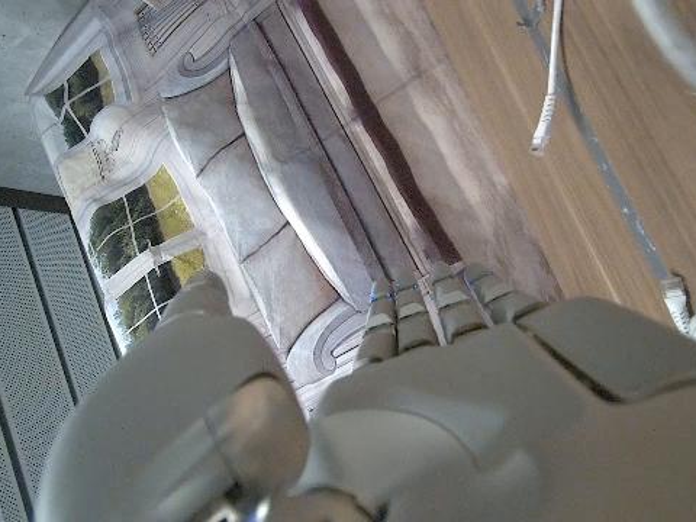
What's the camera depth reading for the plug at (544, 134) (metres)? Round it.
=> 0.26
Which is closer: the spot at pixel (47, 209), the spot at pixel (273, 36)?
=> spot at pixel (273, 36)
Depth of the spot at pixel (367, 93) from the viewer (metres)? Round it.
=> 0.59
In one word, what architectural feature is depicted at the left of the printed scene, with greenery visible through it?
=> Window
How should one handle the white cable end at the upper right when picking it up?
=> One should grasp it gently by the connector and avoid pulling or sharply bending the cord.
Which of these is closer to the viewer: the spot at pixel (528, 268) or the spot at pixel (38, 354)?
=> spot at pixel (528, 268)
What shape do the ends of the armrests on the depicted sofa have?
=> Rounded, curled scrolls
